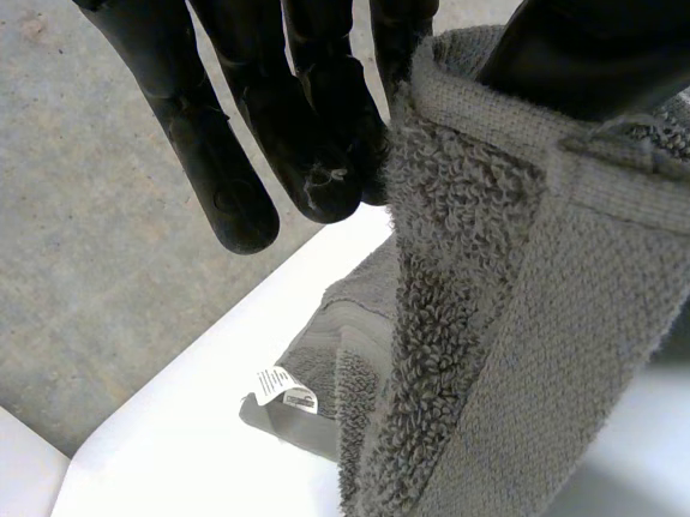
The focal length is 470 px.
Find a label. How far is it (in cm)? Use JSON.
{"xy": [280, 390], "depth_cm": 27.5}
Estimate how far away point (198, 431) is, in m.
0.45
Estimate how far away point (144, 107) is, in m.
0.60
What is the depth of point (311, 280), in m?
0.58
